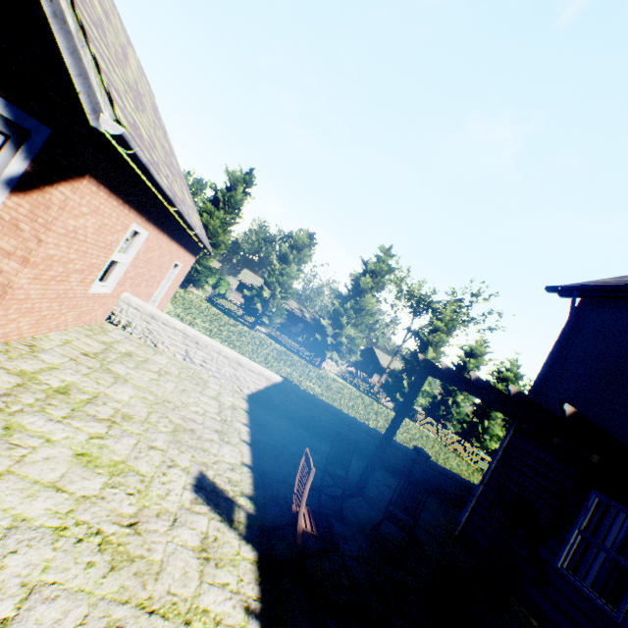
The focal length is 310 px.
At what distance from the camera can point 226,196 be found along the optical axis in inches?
1050

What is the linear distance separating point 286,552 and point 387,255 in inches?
1155

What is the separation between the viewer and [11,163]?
3885mm

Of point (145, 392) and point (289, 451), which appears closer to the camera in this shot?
point (145, 392)

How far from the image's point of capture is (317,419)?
9.17 m

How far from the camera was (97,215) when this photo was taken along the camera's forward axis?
4.79 meters

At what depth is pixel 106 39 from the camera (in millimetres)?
4855

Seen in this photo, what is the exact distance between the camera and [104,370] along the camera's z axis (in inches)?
211

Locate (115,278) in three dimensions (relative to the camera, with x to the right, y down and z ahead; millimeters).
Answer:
(-4375, -789, 6914)

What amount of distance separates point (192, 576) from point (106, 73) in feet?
17.9

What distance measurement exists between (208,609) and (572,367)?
858 cm

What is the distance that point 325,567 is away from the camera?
12.5 feet

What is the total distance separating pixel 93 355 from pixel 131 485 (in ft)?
10.7

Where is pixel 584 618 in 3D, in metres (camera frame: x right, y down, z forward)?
(4.43, 4.99, 5.14)

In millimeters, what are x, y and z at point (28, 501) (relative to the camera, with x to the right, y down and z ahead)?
(-2309, 1522, 2543)

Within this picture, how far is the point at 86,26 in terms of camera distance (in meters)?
3.61

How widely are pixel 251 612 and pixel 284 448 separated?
3.84 m

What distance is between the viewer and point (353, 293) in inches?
1207

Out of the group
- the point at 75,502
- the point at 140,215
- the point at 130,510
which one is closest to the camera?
the point at 75,502

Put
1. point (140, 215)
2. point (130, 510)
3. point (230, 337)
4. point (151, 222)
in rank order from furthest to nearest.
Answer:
point (230, 337)
point (151, 222)
point (140, 215)
point (130, 510)

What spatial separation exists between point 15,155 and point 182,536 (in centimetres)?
490

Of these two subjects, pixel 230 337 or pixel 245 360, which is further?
pixel 230 337

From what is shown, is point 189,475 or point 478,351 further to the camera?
point 478,351
